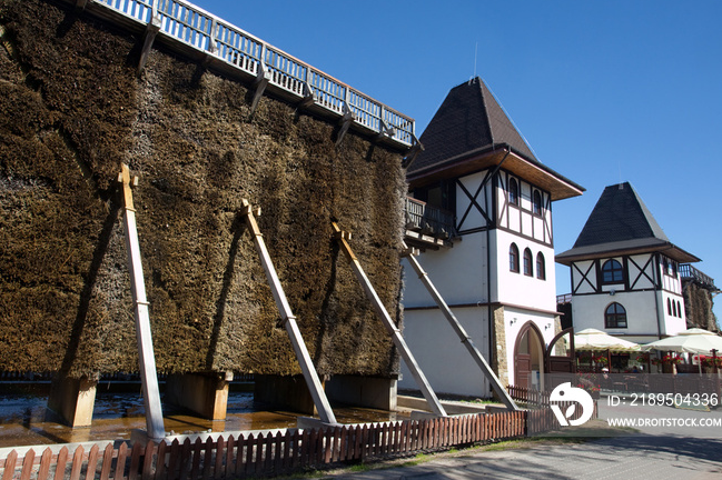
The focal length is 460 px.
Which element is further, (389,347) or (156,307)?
(389,347)

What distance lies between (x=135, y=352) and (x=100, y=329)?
89 centimetres

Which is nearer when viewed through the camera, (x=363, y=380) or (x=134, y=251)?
(x=134, y=251)

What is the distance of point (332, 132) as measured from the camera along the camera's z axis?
14758 mm

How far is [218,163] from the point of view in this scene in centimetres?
1179

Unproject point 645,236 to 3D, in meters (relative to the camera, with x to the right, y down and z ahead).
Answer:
(20.71, -0.28, 34.09)

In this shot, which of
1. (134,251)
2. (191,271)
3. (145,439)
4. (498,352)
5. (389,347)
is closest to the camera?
(145,439)

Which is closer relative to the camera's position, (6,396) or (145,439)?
(145,439)

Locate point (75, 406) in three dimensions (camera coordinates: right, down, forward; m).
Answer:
(-5.81, 3.38, 9.26)

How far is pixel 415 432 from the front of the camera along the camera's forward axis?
9373 millimetres

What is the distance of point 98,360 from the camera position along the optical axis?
9.35 meters

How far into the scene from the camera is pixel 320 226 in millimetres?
13824

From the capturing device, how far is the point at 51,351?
29.2 ft

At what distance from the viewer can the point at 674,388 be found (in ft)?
78.2

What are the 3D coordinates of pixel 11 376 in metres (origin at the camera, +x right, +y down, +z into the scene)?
(-13.77, 5.37, 17.93)

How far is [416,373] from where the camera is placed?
444 inches

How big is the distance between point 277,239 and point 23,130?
20.0 feet

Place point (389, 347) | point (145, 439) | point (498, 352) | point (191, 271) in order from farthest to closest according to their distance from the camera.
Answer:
point (498, 352) → point (389, 347) → point (191, 271) → point (145, 439)

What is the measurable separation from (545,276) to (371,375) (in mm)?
12205

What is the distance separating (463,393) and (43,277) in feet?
52.7

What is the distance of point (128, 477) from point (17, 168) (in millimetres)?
6430

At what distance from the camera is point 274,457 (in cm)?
733

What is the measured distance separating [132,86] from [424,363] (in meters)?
16.4
